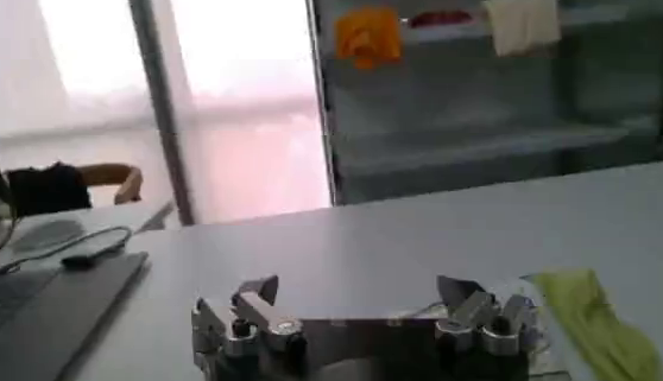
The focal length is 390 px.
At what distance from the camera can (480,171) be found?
1557 mm

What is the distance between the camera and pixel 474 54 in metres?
1.46

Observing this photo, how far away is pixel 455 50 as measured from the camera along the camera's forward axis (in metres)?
1.45

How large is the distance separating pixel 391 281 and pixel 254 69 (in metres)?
1.45

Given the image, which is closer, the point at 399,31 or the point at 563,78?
the point at 399,31

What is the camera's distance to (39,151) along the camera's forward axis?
1.78 meters

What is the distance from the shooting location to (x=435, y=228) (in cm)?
51.7

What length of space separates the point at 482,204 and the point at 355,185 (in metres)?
0.99

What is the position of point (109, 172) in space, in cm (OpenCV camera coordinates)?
(-91.5, -7.3, 161.9)

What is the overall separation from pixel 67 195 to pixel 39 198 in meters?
0.09

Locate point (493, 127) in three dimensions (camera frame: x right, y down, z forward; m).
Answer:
(0.592, -0.229, 1.419)

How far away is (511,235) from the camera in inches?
18.31

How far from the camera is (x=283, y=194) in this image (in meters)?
1.82

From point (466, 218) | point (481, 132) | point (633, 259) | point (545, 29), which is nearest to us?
point (633, 259)

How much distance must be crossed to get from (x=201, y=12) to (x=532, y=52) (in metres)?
1.32

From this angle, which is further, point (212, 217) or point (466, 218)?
point (212, 217)

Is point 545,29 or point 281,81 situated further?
point 281,81

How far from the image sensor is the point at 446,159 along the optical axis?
116.8 cm

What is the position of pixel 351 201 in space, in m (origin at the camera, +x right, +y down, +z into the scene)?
(0.079, 0.043, 1.567)

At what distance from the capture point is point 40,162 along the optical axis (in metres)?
1.79

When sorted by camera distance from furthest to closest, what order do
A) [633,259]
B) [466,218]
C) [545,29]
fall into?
[545,29]
[466,218]
[633,259]

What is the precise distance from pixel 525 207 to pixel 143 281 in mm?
511

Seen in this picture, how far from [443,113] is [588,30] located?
0.56 meters
